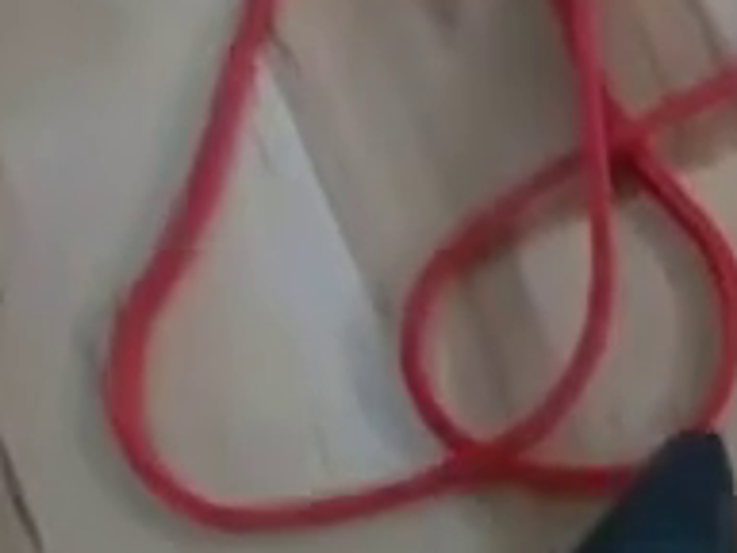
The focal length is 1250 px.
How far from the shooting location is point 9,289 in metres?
0.129

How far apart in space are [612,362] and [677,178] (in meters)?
0.020

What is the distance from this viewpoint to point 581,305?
11.8 cm

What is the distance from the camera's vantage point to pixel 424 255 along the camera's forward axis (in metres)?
0.123

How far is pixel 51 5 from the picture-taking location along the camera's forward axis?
0.137 m

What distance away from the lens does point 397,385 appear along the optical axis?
0.119m

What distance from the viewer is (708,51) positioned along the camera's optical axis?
0.124 m

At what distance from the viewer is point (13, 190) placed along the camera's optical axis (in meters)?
0.132

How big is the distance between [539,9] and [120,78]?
0.140 ft

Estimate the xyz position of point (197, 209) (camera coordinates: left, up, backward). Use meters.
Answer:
(0.016, 0.007, -0.128)

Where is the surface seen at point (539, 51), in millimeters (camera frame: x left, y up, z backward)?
(-18, 23, -127)

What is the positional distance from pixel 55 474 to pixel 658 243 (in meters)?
0.060

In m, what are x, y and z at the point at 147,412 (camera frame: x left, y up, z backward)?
(0.019, -0.013, -0.123)

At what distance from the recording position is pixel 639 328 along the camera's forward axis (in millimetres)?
117

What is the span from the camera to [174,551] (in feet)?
0.389

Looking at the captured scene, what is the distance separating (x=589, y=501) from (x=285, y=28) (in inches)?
2.25
